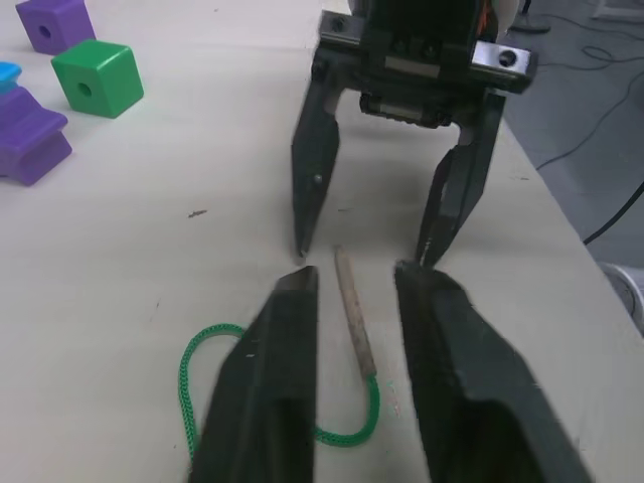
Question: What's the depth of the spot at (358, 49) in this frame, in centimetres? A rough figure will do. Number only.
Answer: 14

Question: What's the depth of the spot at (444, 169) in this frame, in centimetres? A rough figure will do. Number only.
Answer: 15

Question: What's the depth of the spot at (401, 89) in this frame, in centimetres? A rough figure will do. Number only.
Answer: 15

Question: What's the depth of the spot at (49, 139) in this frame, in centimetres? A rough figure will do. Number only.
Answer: 18

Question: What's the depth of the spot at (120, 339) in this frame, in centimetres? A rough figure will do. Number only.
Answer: 13

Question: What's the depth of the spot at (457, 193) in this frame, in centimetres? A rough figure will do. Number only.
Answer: 14

